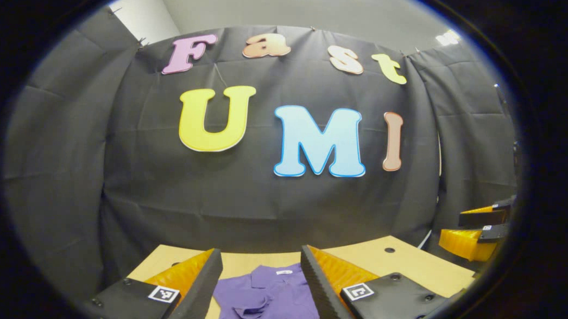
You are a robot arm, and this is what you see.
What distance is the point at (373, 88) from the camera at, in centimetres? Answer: About 74.8 centimetres
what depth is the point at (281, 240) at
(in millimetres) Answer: About 657 millimetres
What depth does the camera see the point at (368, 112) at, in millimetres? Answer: About 735 millimetres
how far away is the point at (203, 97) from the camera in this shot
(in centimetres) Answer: About 63.6 centimetres
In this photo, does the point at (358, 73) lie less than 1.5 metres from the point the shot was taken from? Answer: Yes
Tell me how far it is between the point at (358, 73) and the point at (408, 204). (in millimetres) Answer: About 853 millimetres
